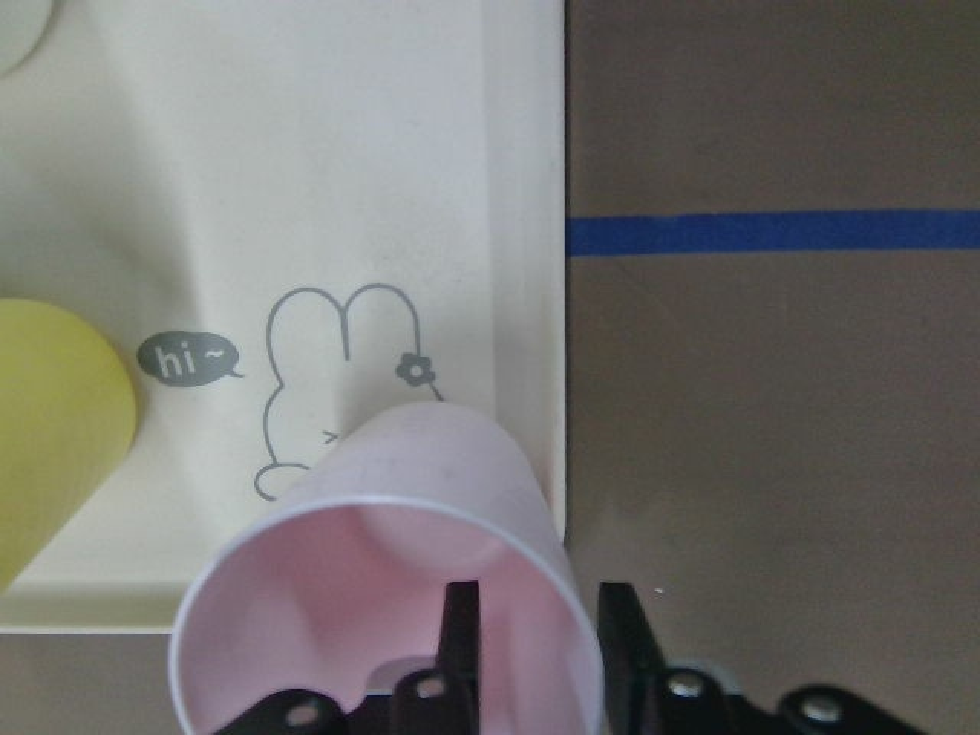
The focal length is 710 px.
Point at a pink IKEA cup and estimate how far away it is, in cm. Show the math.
Location: (426, 501)
Edges: (207, 568), (568, 568)
Size in the image = 568 − 207 = 361 px
Actual size ≈ 6.3 cm
Distance = focal length × actual size / size in the image = 710 × 6.3 / 361 = 12.4 cm
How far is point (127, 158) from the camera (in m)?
0.183
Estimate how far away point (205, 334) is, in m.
0.196
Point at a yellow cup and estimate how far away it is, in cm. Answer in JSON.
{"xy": [66, 389], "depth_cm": 16.7}
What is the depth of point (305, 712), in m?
0.104
